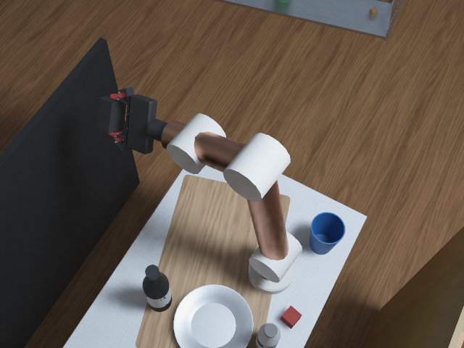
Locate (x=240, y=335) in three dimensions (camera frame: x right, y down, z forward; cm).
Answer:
(2.0, 39.1, 144.6)

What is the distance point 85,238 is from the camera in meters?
2.08

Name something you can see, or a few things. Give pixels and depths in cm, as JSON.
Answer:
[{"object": "bottle", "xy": [268, 336], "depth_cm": 133.0}, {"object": "plate", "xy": [213, 319], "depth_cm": 146.7}]

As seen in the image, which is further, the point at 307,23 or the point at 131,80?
the point at 307,23

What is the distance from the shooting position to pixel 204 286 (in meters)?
1.49

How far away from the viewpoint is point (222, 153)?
1.15 metres

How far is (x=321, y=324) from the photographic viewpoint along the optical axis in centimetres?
210.5

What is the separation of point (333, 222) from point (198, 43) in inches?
55.50

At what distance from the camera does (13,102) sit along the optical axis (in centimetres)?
248.5

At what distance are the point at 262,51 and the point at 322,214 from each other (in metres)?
1.33

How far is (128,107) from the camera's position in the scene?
4.385 feet

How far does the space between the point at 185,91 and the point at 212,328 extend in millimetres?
1314

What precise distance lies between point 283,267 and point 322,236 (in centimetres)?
24.4

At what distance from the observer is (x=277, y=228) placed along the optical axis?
1.25m

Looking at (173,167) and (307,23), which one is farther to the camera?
(307,23)

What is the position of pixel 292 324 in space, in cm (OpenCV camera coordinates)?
(14.6, 36.3, 143.7)

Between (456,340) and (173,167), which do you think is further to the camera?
(173,167)

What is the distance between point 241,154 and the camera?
1.10 m
